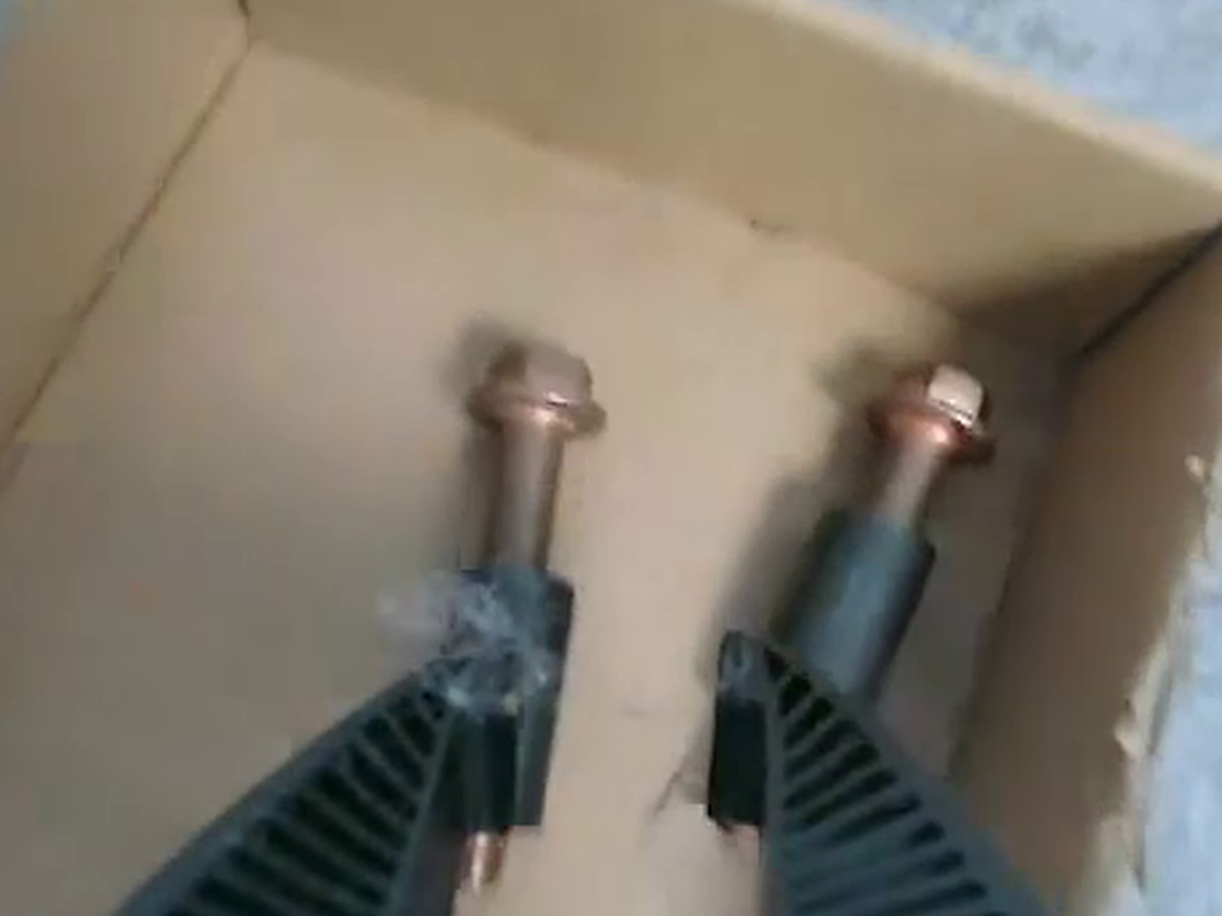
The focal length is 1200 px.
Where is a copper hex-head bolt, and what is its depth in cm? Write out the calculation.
Position in the image: (935, 414)
Endpoints: (888, 446), (992, 443)
Size in pixels = √((992 - 888)² + (446 - 443)²) = 104 px
True size ≈ 1.6 cm
Distance from the camera = focal length · true size / size in pixels = 1200 · 1.6 / 104 = 18.5 cm
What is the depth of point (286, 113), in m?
0.200
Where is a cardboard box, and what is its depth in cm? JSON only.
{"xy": [99, 461], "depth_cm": 17.9}
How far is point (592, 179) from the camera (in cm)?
20.1
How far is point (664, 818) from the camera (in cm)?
17.1
